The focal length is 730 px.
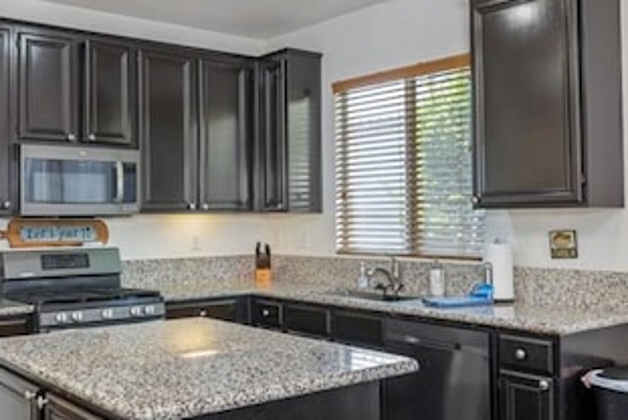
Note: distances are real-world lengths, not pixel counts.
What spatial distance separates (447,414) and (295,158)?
2140 millimetres

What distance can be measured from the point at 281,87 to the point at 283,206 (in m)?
0.79

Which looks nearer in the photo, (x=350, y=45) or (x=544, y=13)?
(x=544, y=13)

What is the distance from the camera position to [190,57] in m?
4.63

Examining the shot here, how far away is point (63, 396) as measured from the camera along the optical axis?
78.1 inches

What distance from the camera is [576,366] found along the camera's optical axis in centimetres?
310

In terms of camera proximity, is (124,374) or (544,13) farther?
(544,13)

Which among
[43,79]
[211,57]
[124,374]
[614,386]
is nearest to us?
[124,374]

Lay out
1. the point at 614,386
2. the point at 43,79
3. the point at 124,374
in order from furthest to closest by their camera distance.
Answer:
1. the point at 43,79
2. the point at 614,386
3. the point at 124,374

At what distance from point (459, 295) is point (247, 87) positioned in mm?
2006

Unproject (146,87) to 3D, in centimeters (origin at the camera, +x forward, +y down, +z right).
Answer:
(440, -75, -103)

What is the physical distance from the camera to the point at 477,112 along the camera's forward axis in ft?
12.1

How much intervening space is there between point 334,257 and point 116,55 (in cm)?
190

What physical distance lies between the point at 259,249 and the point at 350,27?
5.40ft

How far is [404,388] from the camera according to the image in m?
3.58

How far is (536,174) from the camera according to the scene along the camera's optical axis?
3.46m

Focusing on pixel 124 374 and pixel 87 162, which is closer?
pixel 124 374

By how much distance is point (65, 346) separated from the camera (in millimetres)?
2360

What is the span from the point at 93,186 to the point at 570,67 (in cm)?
255

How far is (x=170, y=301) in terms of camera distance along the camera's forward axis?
4193mm

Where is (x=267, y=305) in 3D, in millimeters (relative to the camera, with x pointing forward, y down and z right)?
(4420, 591, -291)

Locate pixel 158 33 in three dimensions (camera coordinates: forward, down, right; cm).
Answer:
(489, -119, -106)

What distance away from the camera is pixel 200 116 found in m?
4.68
